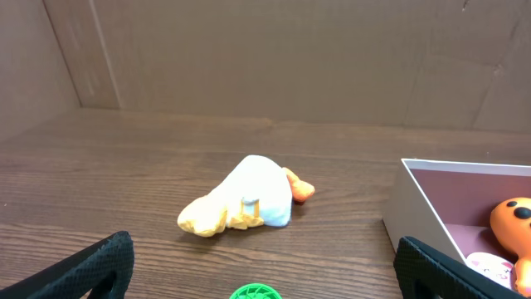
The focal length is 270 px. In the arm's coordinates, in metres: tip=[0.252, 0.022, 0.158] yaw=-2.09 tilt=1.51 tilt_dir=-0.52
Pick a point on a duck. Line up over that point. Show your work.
Duck: pixel (245, 203)
Going straight down, the gripper lands: below the image
Gap right in the image ~ -0.020 m
Gap up in the image ~ 0.164 m
Image right, in the arm's axes = (cos(yaw), sin(yaw)) = (cos(-2.09), sin(-2.09)) = (-0.496, -0.868)
Image up, in the arm's axes = (-sin(yaw), cos(yaw)) = (0.868, -0.496)
Move = gap right * image right + gap up * image up = -0.020 * (-0.496, -0.868) + 0.164 * (0.868, -0.496) = (0.152, -0.064) m
Goal = tip + move = (0.252, 0.022) + (0.152, -0.064) = (0.404, -0.042) m
Length of the move = sqrt(0.152**2 + (-0.064)**2) = 0.165 m
Lined up before the move (within 0.02 m)? 0.165 >= 0.02, so no
